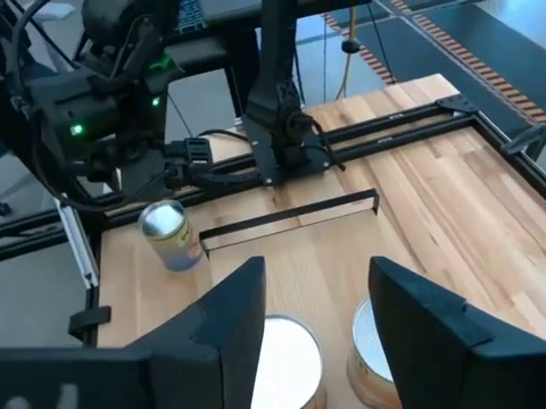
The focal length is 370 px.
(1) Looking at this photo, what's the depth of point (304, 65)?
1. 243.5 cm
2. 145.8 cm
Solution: 1.
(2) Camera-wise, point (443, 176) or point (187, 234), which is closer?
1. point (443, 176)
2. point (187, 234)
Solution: 2.
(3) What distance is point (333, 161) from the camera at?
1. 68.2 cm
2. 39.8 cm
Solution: 1.
